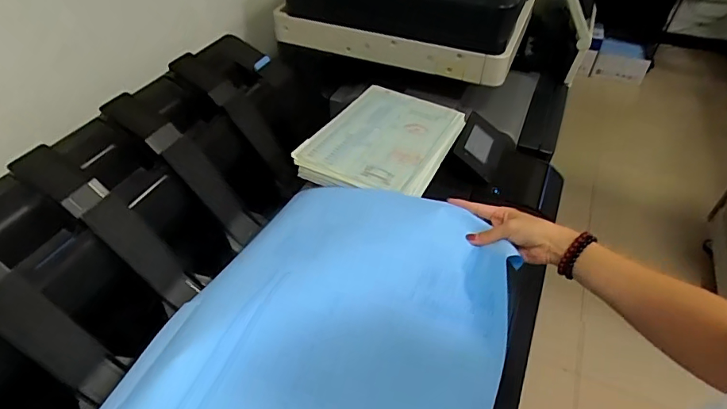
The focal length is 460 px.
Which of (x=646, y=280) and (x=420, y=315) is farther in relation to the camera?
(x=420, y=315)

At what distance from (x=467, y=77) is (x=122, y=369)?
906mm

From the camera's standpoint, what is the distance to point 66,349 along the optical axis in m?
0.58

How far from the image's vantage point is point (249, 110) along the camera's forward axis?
0.88 m

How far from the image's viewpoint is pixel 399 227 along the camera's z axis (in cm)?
67.0

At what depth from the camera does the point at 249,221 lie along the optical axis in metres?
0.82

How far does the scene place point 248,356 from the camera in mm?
536

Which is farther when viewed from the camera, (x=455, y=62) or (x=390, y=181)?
(x=455, y=62)

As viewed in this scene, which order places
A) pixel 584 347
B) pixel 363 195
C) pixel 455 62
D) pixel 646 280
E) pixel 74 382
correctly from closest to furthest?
1. pixel 646 280
2. pixel 74 382
3. pixel 363 195
4. pixel 455 62
5. pixel 584 347

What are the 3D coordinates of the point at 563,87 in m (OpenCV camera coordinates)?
(0.561, -0.328, 1.286)

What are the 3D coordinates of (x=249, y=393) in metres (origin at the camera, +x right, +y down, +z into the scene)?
(-0.128, 0.213, 0.516)

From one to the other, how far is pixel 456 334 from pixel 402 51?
737mm

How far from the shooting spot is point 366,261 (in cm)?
63.3

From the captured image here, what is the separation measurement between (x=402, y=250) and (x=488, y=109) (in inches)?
27.99

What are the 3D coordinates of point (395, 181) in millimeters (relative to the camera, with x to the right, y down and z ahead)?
(53, -37, 761)

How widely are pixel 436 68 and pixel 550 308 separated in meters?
1.04

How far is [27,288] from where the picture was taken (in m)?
0.56

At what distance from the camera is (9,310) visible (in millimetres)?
546

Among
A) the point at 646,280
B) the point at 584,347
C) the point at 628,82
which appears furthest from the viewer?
the point at 628,82

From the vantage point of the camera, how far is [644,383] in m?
1.53

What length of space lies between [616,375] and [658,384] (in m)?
0.13

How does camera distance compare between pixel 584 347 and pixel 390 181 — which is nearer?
pixel 390 181

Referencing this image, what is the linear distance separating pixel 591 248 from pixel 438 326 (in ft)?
0.70
